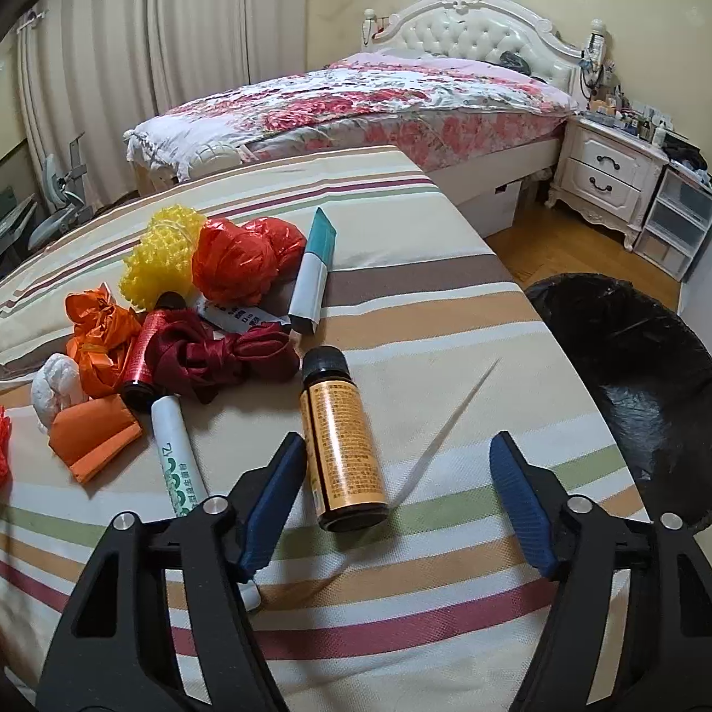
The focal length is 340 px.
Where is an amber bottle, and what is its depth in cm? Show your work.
Position in the image: (340, 438)
Edges: (306, 444), (371, 431)
Apparent size = √((371 - 306)² + (444 - 431)²) = 66 px
Physical size ≈ 2.2 cm
Distance = focal length · physical size / apparent size = 340 · 2.2 / 66 = 11.3 cm
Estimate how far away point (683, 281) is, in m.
1.26
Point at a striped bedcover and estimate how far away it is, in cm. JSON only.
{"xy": [453, 340], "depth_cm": 16.2}
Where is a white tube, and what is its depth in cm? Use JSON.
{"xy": [177, 454], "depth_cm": 10.8}
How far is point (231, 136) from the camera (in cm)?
45.7
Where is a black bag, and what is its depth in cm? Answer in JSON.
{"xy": [650, 395], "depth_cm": 31.6}
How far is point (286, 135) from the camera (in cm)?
50.8
